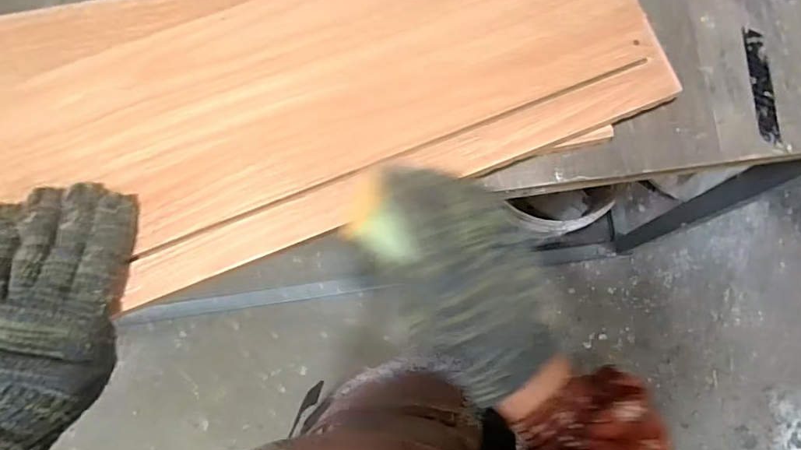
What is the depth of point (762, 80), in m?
0.388
